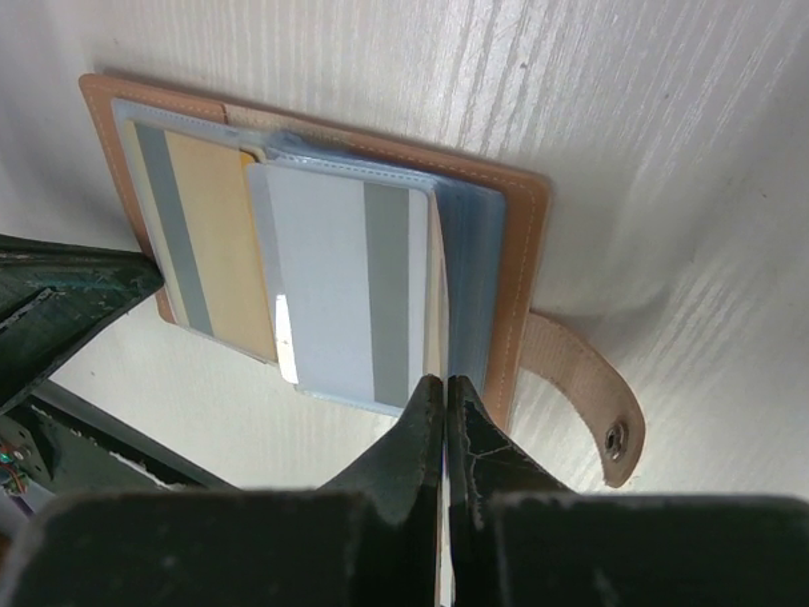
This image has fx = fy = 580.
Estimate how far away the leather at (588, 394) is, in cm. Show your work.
Actual size ≈ 5.0 cm
Edge pixels: (531, 314), (636, 461)
Size in the image = √((636 − 531)² + (461 − 314)²) = 181 px
Distance from the camera = focal length × actual size ÷ size in the image = 580 × 5.0 ÷ 181 = 16.0 cm
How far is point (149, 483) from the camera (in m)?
0.368
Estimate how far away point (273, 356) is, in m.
0.224
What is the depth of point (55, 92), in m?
0.207
